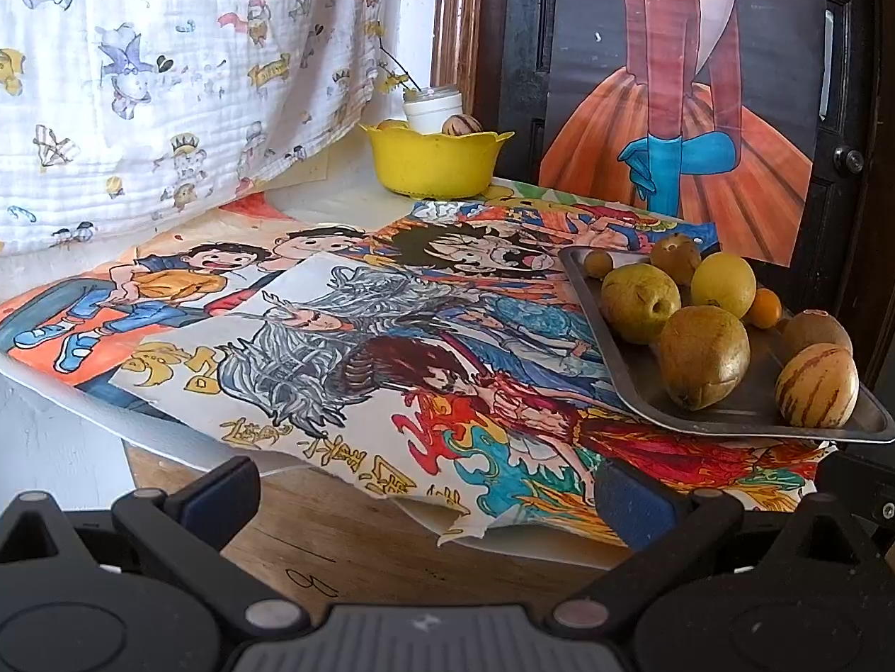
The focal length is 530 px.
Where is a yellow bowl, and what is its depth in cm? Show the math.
Location: (440, 166)
Edge pixels: (373, 161), (494, 166)
Size in the image = √((494 − 373)² + (166 − 161)²) = 121 px
True size ≈ 16.8 cm
Depth = focal length × true size / size in the image = 530 × 16.8 / 121 = 73.6 cm
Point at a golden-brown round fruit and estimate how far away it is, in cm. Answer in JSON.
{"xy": [818, 384], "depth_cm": 22.8}
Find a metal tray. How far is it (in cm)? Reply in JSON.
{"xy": [869, 422], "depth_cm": 23.5}
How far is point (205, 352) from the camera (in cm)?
25.2
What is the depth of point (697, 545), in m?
0.07
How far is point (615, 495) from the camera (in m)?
0.12
